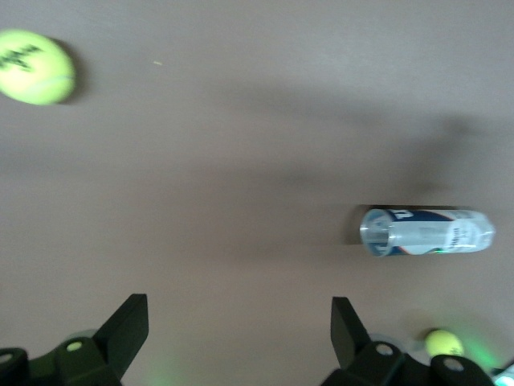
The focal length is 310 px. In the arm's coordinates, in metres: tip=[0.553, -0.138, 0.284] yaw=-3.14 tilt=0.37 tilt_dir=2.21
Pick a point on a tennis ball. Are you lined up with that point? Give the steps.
Tennis ball: at (36, 68)
Going straight down, the gripper lands at: (204, 165)
Gap right in the picture ≈ -0.152 m
Gap up in the picture ≈ 0.125 m
Picture right, in the arm's axes = (cos(yaw), sin(yaw)) = (cos(-3.14), sin(-3.14)) = (-1.000, -0.002)
Picture up, in the arm's axes = (-sin(yaw), cos(yaw)) = (0.002, -1.000)
Move = gap right × picture right + gap up × picture up = -0.152 × (-1.000, -0.002) + 0.125 × (0.002, -1.000) = (0.152, -0.125) m
New position = tip + move = (0.553, -0.138) + (0.152, -0.125) = (0.705, -0.263) m
Length of the move = √(0.152² + (-0.125)²) = 0.197 m
Lined up (within 0.02 m)? 0.197 ≥ 0.02, so no
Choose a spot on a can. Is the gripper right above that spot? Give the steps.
Can: at (391, 232)
Going straight down, the gripper lands at: (204, 165)
Gap right in the picture ≈ 0.267 m
Gap up in the picture ≈ -0.109 m
Picture right, in the arm's axes = (cos(yaw), sin(yaw)) = (cos(-3.14), sin(-3.14)) = (-1.000, -0.002)
Picture up, in the arm's axes = (-sin(yaw), cos(yaw)) = (0.002, -1.000)
Move = gap right × picture right + gap up × picture up = 0.267 × (-1.000, -0.002) + (-0.109) × (0.002, -1.000) = (-0.267, 0.108) m
New position = tip + move = (0.553, -0.138) + (-0.267, 0.108) = (0.286, -0.030) m
Length of the move = √((-0.267)² + 0.108²) = 0.288 m
Lined up (within 0.02 m)? 0.288 ≥ 0.02, so no
